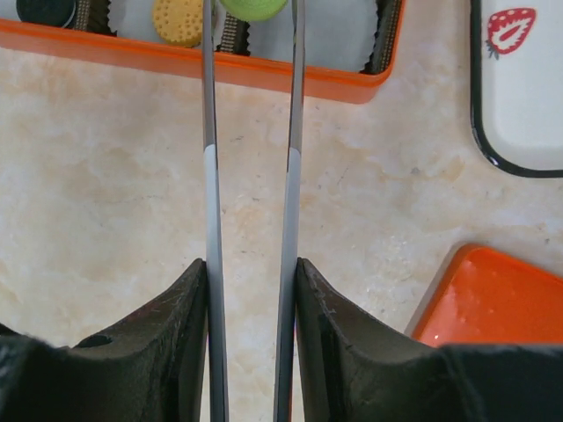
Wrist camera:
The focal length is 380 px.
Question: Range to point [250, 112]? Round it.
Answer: About 30 cm

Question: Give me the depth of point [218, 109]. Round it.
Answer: About 30 cm

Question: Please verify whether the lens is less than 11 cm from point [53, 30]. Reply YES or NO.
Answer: NO

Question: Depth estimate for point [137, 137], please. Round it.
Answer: About 30 cm

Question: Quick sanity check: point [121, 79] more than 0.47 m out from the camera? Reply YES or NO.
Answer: NO

